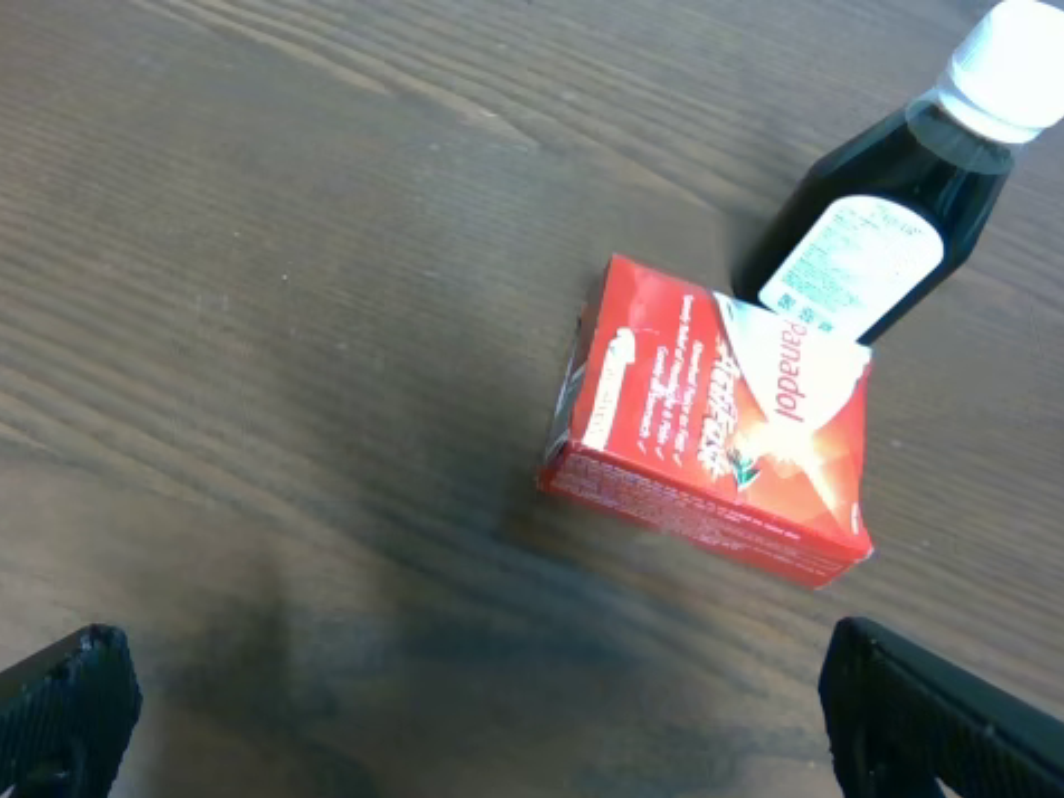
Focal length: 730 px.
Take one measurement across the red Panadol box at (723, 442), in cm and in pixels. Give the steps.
True size ≈ 7.1 cm
Edges: (689, 537), (769, 314)
Apparent size = √((769 - 689)² + (537 - 314)²) = 237 px
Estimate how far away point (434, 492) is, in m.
0.207
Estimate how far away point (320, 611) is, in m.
0.185
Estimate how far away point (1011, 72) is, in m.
0.174
